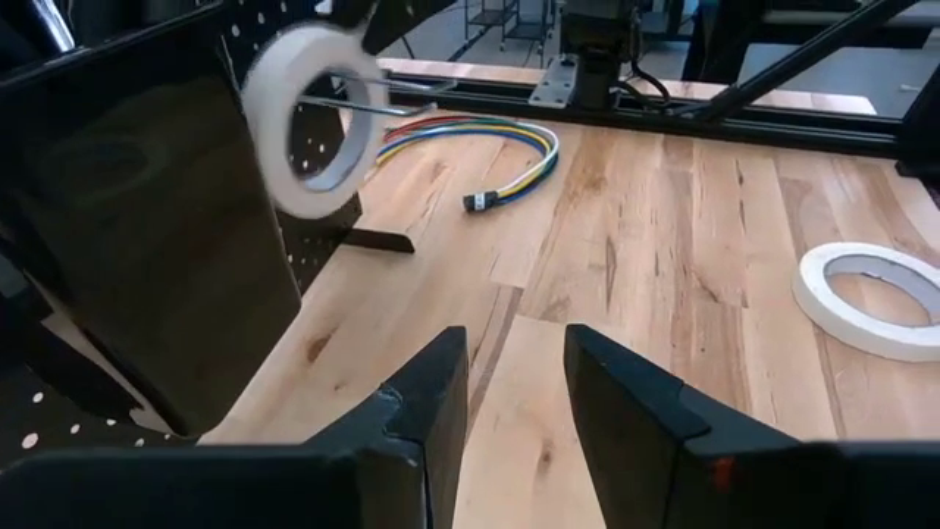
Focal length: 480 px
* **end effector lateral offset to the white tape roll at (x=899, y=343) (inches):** right by 11.4
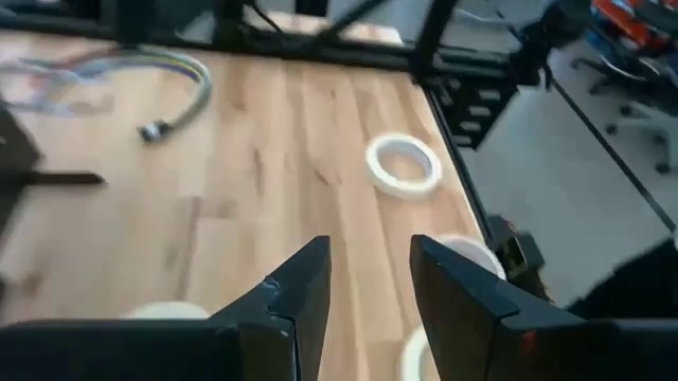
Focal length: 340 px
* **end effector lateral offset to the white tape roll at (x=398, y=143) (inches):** right by 3.0
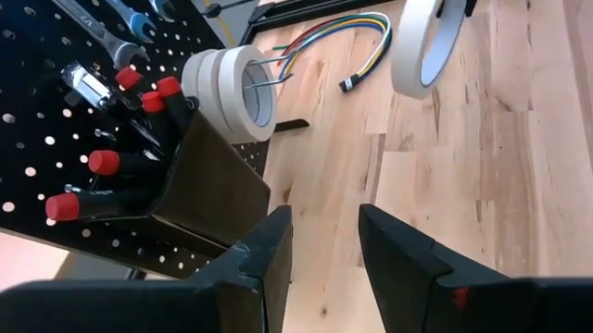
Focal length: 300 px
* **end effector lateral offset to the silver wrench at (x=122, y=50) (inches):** left by 5.8
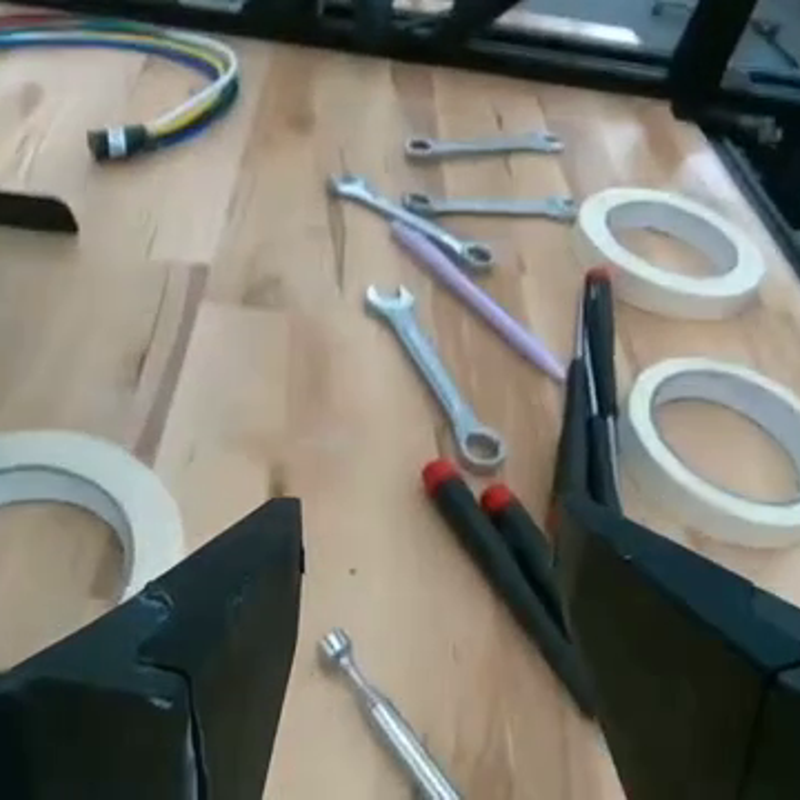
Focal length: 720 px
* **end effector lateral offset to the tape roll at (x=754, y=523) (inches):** right by 5.7
